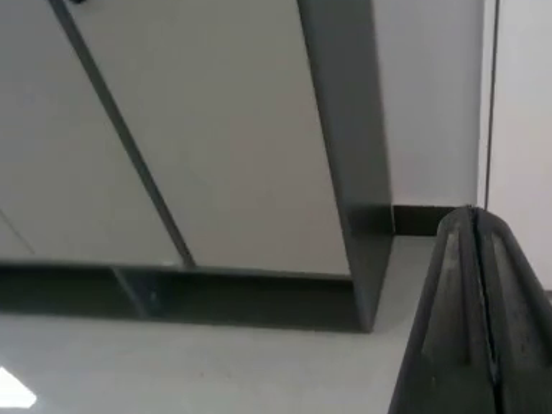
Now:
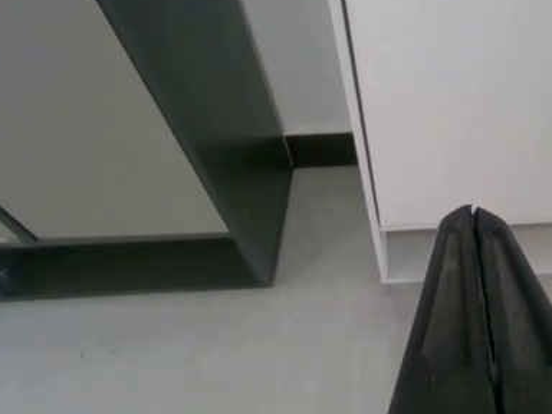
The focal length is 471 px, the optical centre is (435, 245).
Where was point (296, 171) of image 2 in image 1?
[397, 238]
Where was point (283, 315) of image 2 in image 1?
[380, 360]
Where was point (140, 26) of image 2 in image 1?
[330, 99]
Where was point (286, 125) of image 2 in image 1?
[395, 197]
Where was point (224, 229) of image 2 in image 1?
[347, 271]
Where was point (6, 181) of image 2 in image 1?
[192, 213]
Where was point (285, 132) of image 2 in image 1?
[393, 202]
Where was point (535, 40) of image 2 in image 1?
out of view
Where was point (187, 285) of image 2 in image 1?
[299, 323]
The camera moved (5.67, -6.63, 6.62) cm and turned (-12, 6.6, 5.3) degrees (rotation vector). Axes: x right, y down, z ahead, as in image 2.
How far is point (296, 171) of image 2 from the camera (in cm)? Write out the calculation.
Match in image 1: (397, 238)
Lens distortion: small
Corrected for the turn = (397, 238) rotated by (12, -6.6, -5.3) degrees = (335, 143)
Shift in x = 335 - 296 = 39 px
Pixels from centre = 335 - 435 = -100 px
Depth = (focal length * move right - pixels from centre * move ahead) / shift = (471 * 5.67 - (-100) * 6.62) / 39 = (2670.57 - (-662)) / 39 = 3332.57 / 39 = 85.5 cm
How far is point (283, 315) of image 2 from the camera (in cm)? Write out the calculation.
Match in image 1: (380, 360)
Lens distortion: small
Corrected for the turn = (380, 360) rotated by (12, -6.6, -5.3) degrees = (333, 267)
Shift in x = 333 - 283 = 50 px
Pixels from centre = 333 - 435 = -102 px
Depth = (focal length * move right - pixels from centre * move ahead) / shift = (471 * 5.67 - (-102) * 6.62) / 50 = (2670.57 - (-675.24)) / 50 = 3345.81 / 50 = 66.9 cm
